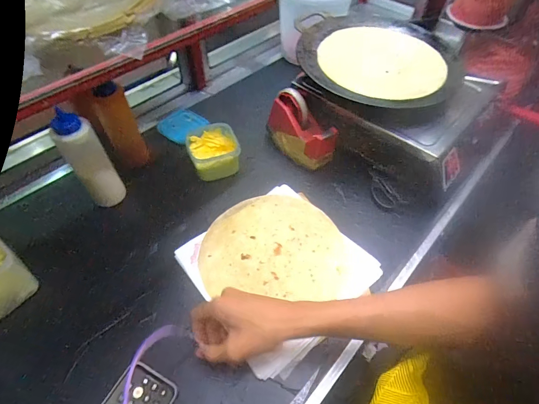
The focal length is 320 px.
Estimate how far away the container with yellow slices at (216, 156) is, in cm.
66.2
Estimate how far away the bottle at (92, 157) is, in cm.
54.8
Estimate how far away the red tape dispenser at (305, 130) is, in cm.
66.2
